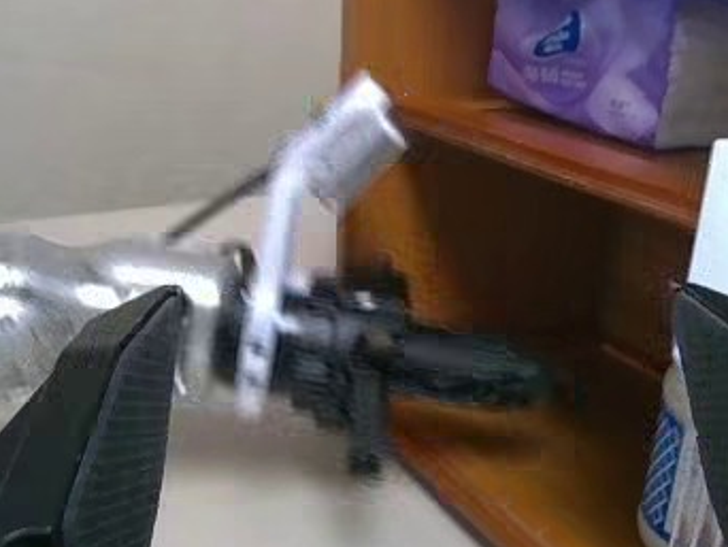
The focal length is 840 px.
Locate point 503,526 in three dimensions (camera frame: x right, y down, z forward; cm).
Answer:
(5.6, 10.1, 33.7)

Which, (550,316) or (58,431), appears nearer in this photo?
(58,431)

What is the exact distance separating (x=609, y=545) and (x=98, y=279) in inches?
8.51

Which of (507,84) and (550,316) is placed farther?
(550,316)

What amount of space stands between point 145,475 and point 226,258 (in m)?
0.230

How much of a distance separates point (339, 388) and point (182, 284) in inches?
2.68

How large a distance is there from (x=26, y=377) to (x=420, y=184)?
0.656ft

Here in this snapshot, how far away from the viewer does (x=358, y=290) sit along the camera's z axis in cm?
32.2

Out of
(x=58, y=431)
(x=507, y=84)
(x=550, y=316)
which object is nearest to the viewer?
(x=58, y=431)

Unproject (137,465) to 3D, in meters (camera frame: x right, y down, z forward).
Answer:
(-0.024, 0.020, 0.088)

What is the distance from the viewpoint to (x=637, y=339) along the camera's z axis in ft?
1.537

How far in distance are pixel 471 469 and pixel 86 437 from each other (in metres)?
0.308

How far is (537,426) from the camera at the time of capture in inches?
15.96

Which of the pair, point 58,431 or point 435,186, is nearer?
point 58,431

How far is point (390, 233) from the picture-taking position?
405 millimetres

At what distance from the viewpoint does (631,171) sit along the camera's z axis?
28.6 cm

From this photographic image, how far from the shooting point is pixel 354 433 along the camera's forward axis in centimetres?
30.2

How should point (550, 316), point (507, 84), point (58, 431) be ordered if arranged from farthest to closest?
point (550, 316) → point (507, 84) → point (58, 431)

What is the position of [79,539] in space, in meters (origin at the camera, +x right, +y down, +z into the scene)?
(-0.024, 0.023, 0.071)

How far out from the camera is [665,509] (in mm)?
308

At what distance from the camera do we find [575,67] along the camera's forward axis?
0.345 meters

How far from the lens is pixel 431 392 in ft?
1.035

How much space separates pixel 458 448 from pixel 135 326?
12.02 inches
